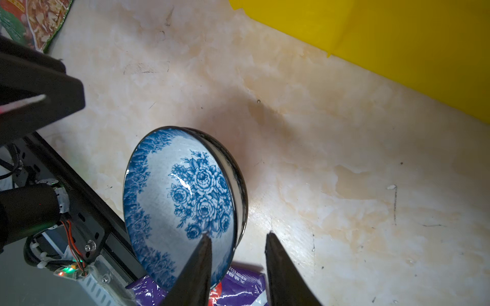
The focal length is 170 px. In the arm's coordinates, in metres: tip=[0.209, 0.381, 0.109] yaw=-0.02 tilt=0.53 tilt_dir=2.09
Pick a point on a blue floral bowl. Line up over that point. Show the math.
Blue floral bowl: pixel (184, 198)
Going straight down, the gripper lands at: (242, 229)
Offset right in the image ≈ -0.078 m
Offset up in the image ≈ -0.004 m
Image right, in the arm's axes = (cos(yaw), sin(yaw)) = (cos(-0.02), sin(-0.02)) = (1.000, -0.020)
Image up, in the arm's axes = (-sin(yaw), cos(yaw)) = (0.020, 1.000)
Move = offset right × image right + offset up × image up = -0.078 × (1.000, -0.020) + (-0.004) × (0.020, 1.000) = (-0.078, -0.002) m
New position = tip + move = (0.209, 0.381) + (-0.078, -0.002) = (0.131, 0.379) m
Length of the move = √((-0.078)² + (-0.002)²) = 0.078 m
Lined up before moving (within 0.02 m)? 0.078 ≥ 0.02, so no
